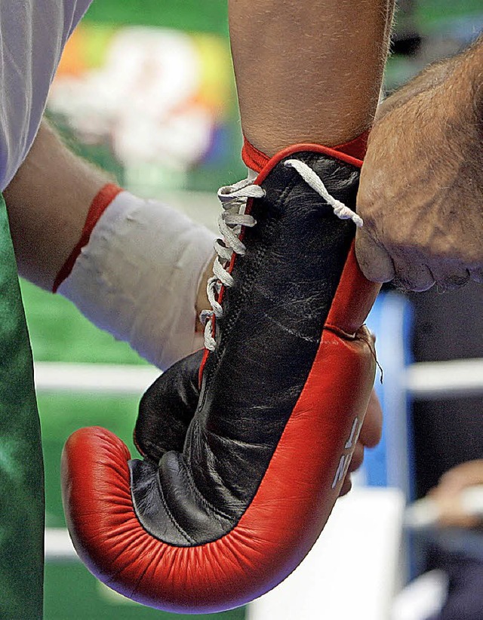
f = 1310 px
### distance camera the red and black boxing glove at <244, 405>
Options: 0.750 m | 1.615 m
0.750 m

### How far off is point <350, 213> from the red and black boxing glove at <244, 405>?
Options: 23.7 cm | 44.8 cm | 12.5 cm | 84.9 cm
12.5 cm

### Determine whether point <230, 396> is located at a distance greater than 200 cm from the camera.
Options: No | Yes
No

